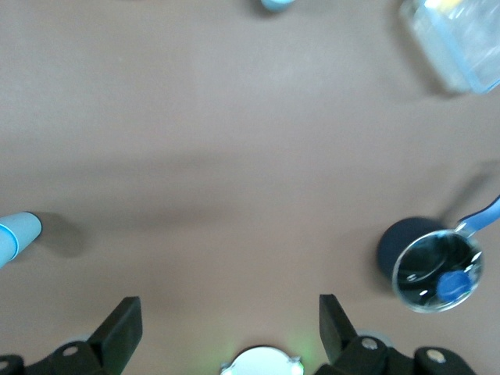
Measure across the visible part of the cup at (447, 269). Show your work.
Actual span ≈ 16.5 cm
Edges: (436, 220), (456, 305)
Span in the image = √((456 − 436)² + (305 − 220)²) = 87 px
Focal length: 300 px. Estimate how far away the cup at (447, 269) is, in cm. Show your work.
Depth = focal length × actual span ÷ span in the image = 300 × 16.5 ÷ 87 = 56.9 cm
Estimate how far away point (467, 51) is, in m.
0.491
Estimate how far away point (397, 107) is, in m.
0.556
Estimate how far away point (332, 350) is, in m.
0.126
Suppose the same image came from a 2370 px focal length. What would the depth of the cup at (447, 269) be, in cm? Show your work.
Depth = focal length × actual span ÷ span in the image = 2370 × 16.5 ÷ 87 = 449.5 cm
